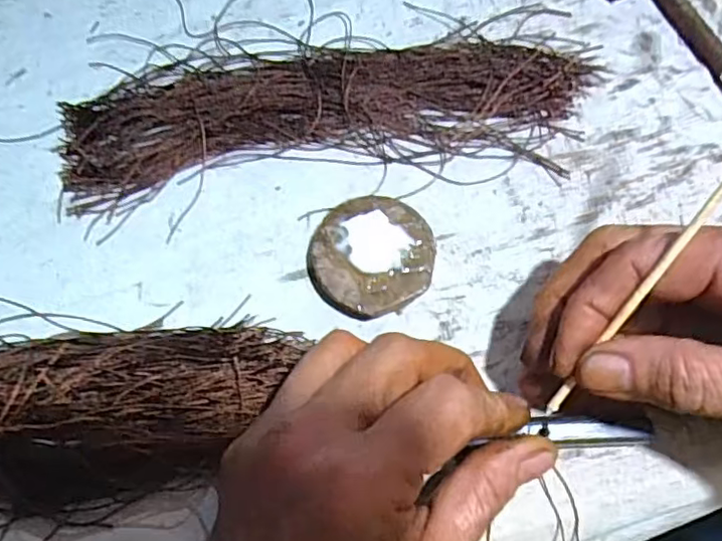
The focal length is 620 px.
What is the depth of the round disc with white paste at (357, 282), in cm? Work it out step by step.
Opposite edges: (305, 257), (435, 257)
True size ≈ 5.2 cm
Size in the image = 435 - 305 = 130 px
Depth = focal length × true size / size in the image = 620 × 5.2 / 130 = 24.8 cm
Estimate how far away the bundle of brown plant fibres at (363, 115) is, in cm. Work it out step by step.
Opposite edges: (61, 125), (599, 75)
True size ≈ 23.7 cm
Size in the image = √((599 - 61)² + (125 - 75)²) = 540 px
Depth = focal length × true size / size in the image = 620 × 23.7 / 540 = 27.2 cm
